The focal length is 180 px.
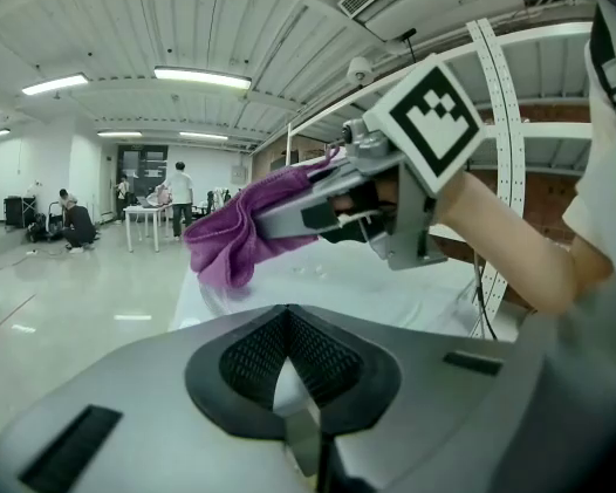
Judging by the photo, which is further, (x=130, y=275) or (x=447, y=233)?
(x=130, y=275)

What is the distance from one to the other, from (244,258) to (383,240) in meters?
0.125

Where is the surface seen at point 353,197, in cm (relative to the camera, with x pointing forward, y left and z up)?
(12.4, -3.3, 3.5)

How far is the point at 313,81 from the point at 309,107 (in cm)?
48.6

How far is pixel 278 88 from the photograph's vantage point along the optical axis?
222.6 centimetres

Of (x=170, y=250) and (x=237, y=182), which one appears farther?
(x=237, y=182)

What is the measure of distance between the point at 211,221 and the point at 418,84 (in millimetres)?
199

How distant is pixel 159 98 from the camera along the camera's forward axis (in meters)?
1.964

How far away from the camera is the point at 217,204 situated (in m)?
3.799

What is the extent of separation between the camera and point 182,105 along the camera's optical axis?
240.4 cm

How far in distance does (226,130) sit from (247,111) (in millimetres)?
1172

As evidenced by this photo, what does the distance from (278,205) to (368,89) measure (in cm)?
131.3

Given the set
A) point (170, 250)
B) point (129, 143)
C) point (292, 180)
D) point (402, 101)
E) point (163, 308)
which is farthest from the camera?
point (129, 143)

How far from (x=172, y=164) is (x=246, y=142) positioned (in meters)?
2.439

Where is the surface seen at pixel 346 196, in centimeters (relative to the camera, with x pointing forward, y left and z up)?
(12.4, -2.8, 3.6)

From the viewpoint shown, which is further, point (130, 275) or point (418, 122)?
point (130, 275)

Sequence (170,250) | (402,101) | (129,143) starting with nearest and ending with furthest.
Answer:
1. (402,101)
2. (170,250)
3. (129,143)

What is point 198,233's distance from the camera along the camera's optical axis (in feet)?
0.517

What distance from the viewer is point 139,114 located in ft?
7.498

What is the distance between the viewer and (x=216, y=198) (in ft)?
12.430

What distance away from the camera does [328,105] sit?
2.245 meters

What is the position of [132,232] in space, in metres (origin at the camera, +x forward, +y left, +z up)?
(3.056, 4.164, 0.197)

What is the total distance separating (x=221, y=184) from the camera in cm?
479.0
